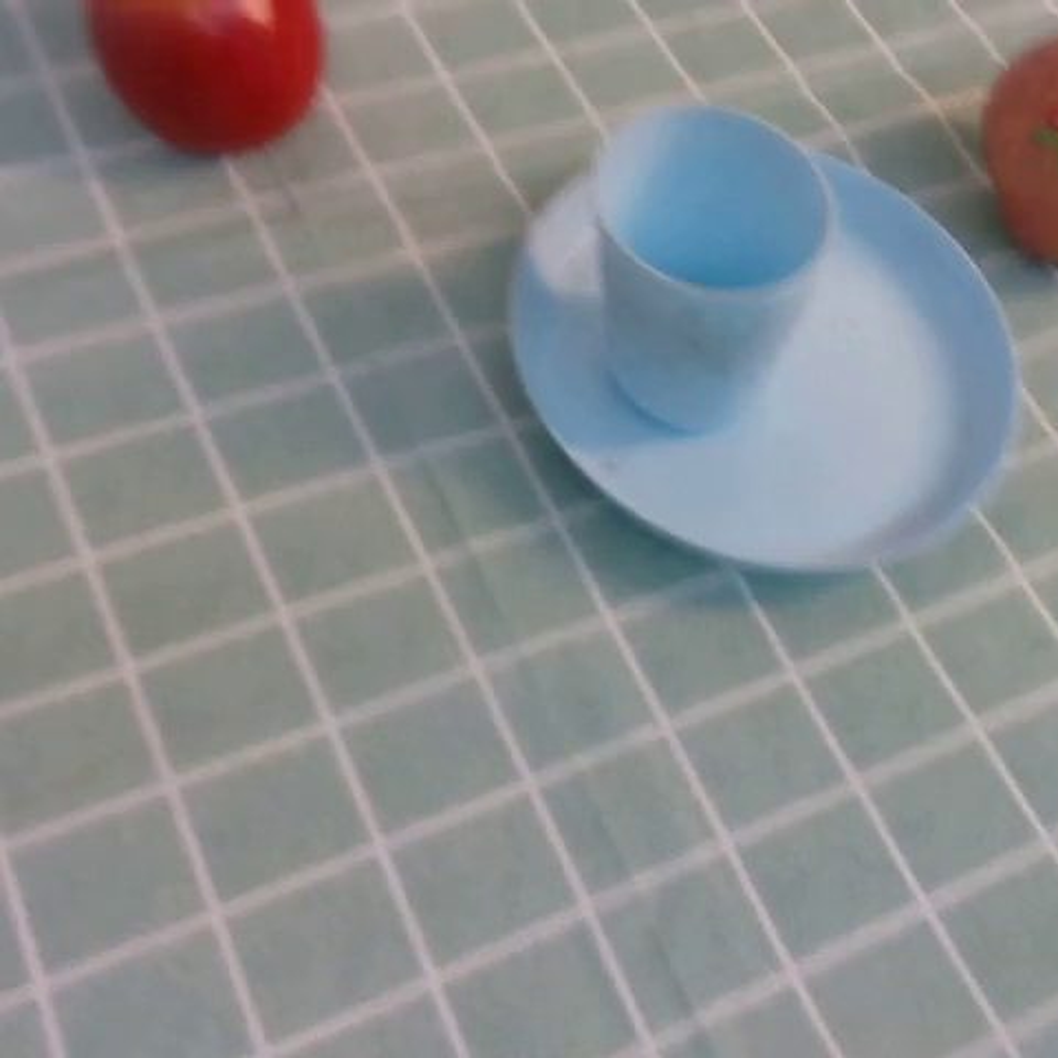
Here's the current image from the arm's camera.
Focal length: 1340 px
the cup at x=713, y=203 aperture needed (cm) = 7.0
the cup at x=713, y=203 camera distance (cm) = 45.2
